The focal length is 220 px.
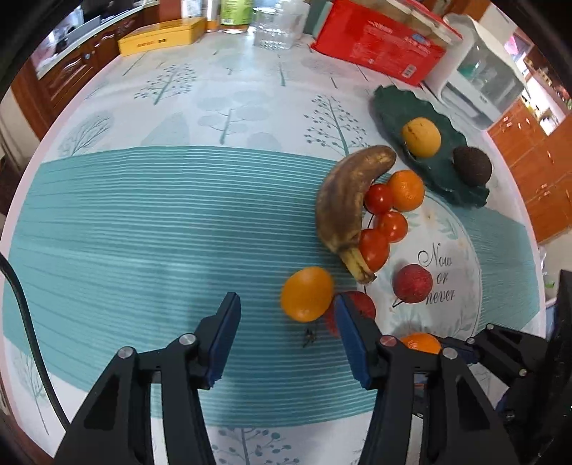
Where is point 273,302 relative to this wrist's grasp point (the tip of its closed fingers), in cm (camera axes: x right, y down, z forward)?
(-0.8, 0.6, 1.7)

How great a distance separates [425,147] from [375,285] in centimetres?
17.7

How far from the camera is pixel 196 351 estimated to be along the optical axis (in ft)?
0.232

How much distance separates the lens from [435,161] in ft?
0.801

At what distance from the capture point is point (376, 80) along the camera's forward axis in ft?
1.050

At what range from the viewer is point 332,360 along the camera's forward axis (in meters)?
0.140

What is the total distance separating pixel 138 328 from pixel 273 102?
26.2 centimetres

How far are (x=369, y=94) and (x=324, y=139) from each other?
180mm

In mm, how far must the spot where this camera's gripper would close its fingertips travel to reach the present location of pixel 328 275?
31

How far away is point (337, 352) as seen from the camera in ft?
0.469

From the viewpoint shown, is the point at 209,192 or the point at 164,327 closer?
the point at 164,327

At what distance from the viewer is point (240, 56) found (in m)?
0.264

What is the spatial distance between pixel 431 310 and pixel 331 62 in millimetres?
434

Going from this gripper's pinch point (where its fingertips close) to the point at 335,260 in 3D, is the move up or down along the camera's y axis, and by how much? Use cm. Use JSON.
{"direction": "up", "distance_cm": 2.1}

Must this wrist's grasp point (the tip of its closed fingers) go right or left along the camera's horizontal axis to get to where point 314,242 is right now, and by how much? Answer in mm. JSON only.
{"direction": "right", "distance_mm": 23}

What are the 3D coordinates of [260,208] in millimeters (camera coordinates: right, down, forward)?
(-19, -26, 170)

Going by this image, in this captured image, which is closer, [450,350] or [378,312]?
[450,350]

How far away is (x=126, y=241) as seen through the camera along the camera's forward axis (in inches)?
5.48

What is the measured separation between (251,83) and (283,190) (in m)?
0.177

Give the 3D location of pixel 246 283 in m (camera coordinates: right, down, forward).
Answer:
(-0.026, 0.028, 0.149)

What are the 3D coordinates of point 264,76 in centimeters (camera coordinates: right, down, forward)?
(-2.8, -23.2, 24.4)

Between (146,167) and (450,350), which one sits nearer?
(450,350)

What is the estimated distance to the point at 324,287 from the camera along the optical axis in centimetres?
13.0

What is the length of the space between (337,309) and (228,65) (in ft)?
1.143

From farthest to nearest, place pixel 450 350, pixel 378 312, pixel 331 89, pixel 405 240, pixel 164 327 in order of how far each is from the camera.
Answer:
1. pixel 331 89
2. pixel 405 240
3. pixel 378 312
4. pixel 164 327
5. pixel 450 350

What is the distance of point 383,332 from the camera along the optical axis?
15.4 centimetres

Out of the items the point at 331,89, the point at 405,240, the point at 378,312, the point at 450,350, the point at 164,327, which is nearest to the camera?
the point at 450,350
